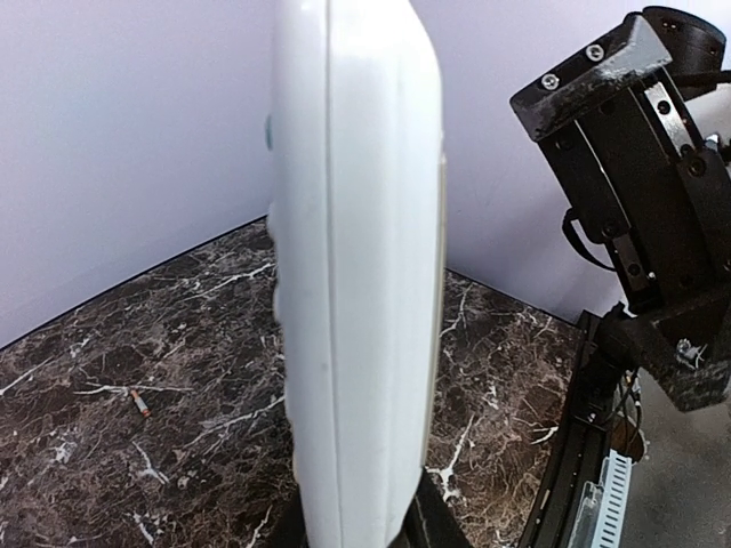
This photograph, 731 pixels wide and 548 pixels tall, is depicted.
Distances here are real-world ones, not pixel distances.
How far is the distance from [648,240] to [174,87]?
2.293 feet

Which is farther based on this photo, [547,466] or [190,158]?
[190,158]

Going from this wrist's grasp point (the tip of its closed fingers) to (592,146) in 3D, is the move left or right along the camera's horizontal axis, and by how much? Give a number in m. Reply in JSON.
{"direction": "right", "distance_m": 0.095}

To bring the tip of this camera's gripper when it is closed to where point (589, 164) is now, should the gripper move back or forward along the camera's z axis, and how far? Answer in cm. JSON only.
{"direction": "forward", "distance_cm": 4.5}

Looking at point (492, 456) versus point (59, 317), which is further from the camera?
point (59, 317)

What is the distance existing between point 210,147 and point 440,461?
0.672m

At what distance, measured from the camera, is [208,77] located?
627 mm

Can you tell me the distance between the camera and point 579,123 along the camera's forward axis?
0.442 feet

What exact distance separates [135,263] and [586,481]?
803mm

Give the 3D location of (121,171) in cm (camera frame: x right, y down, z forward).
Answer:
(-39.4, -17.5, 56.2)

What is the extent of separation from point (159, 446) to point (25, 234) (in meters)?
0.386

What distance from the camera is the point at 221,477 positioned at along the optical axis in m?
0.364

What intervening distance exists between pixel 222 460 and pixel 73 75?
1.854ft

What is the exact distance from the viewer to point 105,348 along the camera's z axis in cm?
48.2

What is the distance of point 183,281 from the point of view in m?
0.642

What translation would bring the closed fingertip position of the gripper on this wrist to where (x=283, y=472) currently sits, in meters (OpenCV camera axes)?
(-0.081, 0.158, 0.291)

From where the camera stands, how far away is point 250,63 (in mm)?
690

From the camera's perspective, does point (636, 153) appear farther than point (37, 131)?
No

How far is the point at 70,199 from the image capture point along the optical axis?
0.496m

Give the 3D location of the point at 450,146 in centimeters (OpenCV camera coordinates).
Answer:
(19.2, -26.3, 75.5)

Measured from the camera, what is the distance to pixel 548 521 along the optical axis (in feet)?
1.137

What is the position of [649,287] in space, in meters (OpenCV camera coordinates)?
(0.136, 0.005, 0.146)

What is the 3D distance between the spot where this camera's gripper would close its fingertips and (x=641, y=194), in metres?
0.151

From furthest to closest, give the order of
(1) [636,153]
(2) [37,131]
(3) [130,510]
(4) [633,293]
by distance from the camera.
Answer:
(2) [37,131], (3) [130,510], (4) [633,293], (1) [636,153]

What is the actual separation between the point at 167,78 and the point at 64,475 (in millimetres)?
612

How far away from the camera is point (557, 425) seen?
467 millimetres

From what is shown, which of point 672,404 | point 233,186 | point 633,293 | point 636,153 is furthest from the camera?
point 233,186
